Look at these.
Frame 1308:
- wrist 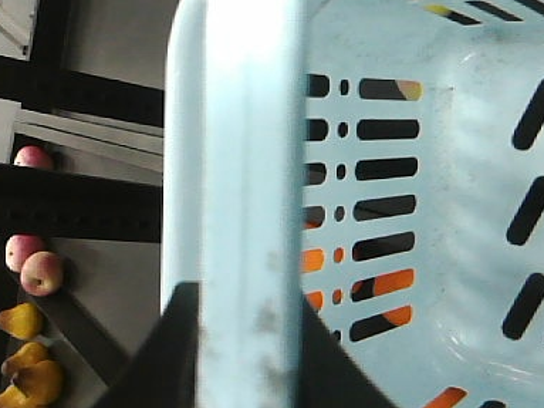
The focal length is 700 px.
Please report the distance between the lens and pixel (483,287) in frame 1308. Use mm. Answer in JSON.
{"result_mm": 314}
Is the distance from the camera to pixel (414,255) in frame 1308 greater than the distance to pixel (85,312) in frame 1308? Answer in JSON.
{"result": false}
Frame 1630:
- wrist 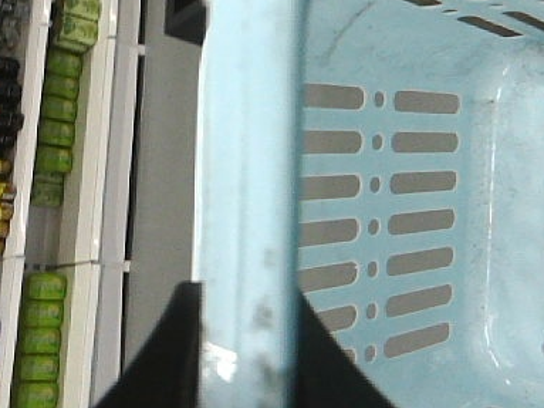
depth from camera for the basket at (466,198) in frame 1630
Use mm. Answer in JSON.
{"result_mm": 325}
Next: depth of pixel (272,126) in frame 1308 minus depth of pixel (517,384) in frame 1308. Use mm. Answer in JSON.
{"result_mm": -227}
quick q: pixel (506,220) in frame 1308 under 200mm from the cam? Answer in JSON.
{"result": false}
